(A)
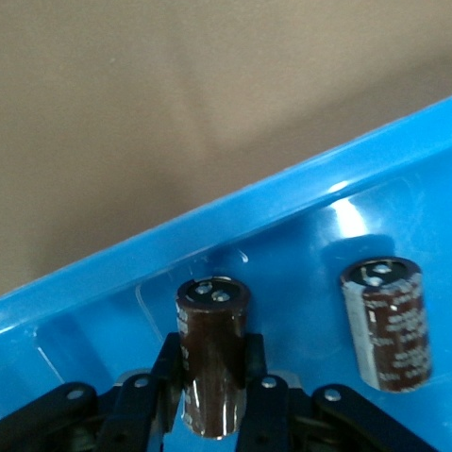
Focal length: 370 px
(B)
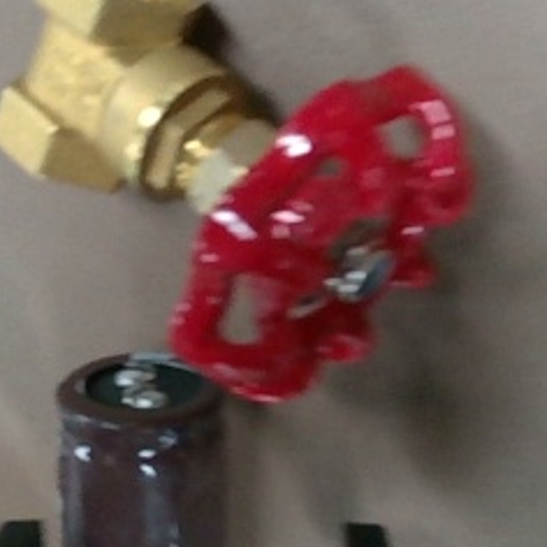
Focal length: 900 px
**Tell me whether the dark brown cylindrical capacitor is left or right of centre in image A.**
Right

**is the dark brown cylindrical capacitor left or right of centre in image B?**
Left

